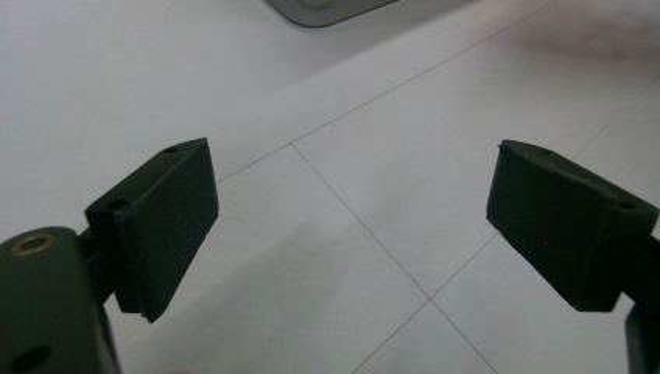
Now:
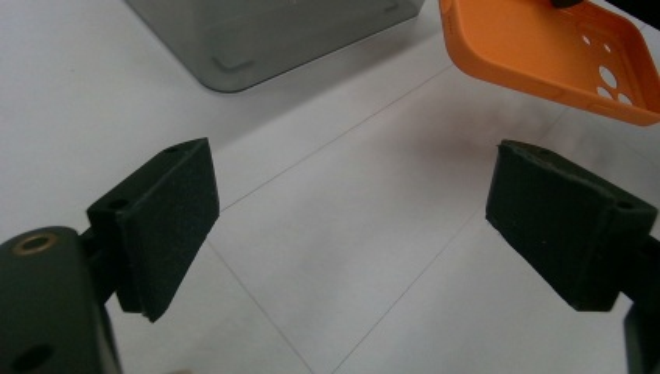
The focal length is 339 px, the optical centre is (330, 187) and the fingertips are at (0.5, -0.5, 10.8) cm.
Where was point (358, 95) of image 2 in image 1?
[446, 34]
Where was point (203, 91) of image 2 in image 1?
[286, 25]
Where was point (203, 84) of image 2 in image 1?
[288, 19]
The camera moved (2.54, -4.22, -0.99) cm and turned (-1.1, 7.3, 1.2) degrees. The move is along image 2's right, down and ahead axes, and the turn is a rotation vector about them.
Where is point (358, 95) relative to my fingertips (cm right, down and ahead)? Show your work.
Same point in image 1: (446, 34)
Lens distortion: small
With the camera's turn undone = (446, 34) rotated by (1.1, -7.3, -1.2) degrees = (397, 30)
Parallax in y = 30 − 95 = -65 px
Pixels from centre = 30 − 187 = -157 px
Depth = (focal length × move down − pixels from centre × move ahead) / parallax = (339 × (-4.22) − (-157) × (-0.99)) / (-65) = (-1430.58 − 155.43) / (-65) = -1586.01 / (-65) = 24.4 cm
Right of the camera = (x − centre x) × depth / focal length = (358 − 330) × 24.4 / 339 = 2.0 cm
Down from the camera = (y − centre y) × depth / focal length = (95 − 187) × 24.4 / 339 = -6.6 cm
From the fingertips = (right, down, depth) − fingertips = (2.0, -6.6, 24.4) − (0.5, -0.5, 10.8) = (1.5, -6.1, 13.6) cm
Between the fingers? no
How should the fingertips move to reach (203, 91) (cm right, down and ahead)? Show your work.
Same point in image 1: (286, 25)
Lens distortion: small
With the camera's turn undone = (286, 25) rotated by (1.1, -7.3, -1.2) degrees = (237, 14)
Parallax in y = 14 − 91 = -77 px
Pixels from centre = 14 − 187 = -173 px
Depth = (focal length × move down − pixels from centre × move ahead) / parallax = (339 × (-4.22) − (-173) × (-0.99)) / (-77) = (-1430.58 − 171.27) / (-77) = -1601.85 / (-77) = 20.8 cm
Right of the camera = (x − centre x) × depth / focal length = (203 − 330) × 20.8 / 339 = -7.8 cm
Down from the camera = (y − centre y) × depth / focal length = (91 − 187) × 20.8 / 339 = -5.9 cm
From the fingertips = (right, down, depth) − fingertips = (-7.8, -5.9, 20.8) − (0.5, -0.5, 10.8) = (-8.3, -5.4, 10.0) cm
Between the fingers? no
